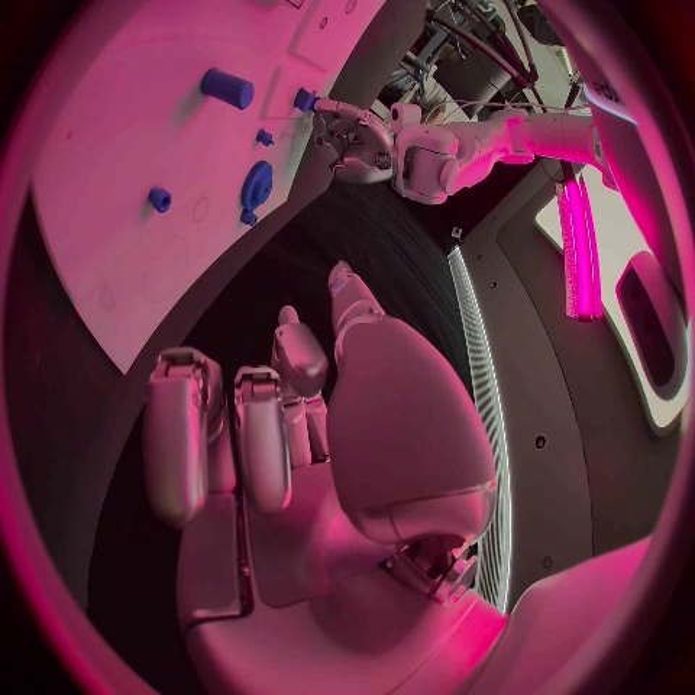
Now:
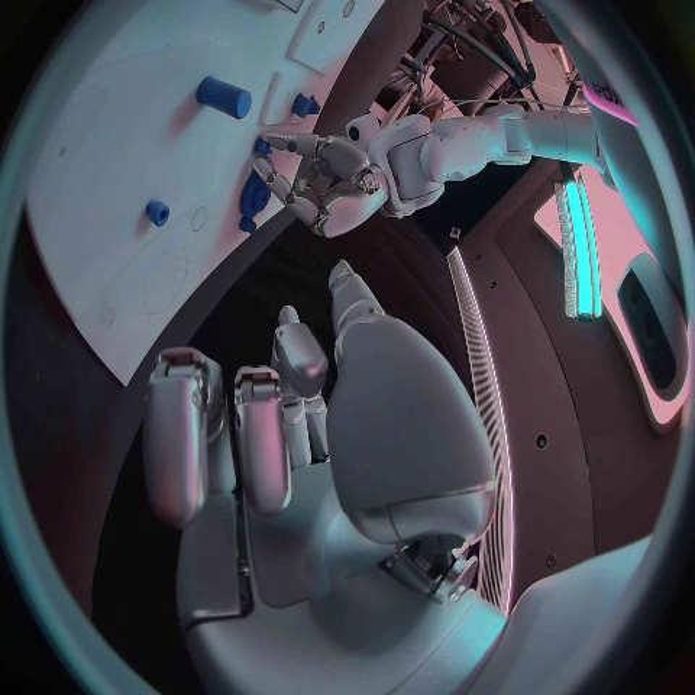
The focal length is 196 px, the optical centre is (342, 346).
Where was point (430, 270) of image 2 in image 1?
[431, 269]
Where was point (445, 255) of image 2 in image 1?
[446, 255]
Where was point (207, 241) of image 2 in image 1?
[208, 231]
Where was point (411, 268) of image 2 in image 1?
[412, 267]
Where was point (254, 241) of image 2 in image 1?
[255, 233]
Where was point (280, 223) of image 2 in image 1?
[281, 217]
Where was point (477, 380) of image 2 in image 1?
[476, 381]
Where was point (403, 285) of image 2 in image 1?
[403, 284]
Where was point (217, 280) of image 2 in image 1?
[218, 272]
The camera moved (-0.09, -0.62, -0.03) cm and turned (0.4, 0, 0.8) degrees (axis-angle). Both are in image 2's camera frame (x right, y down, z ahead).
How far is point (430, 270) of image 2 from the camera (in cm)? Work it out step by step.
Match in image 1: (431, 269)
Lens distortion: too large to triangulate
Depth ≈ 209.0 cm
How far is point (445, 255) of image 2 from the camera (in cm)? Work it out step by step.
Match in image 1: (446, 255)
Lens distortion: too large to triangulate
Depth ≈ 292.3 cm
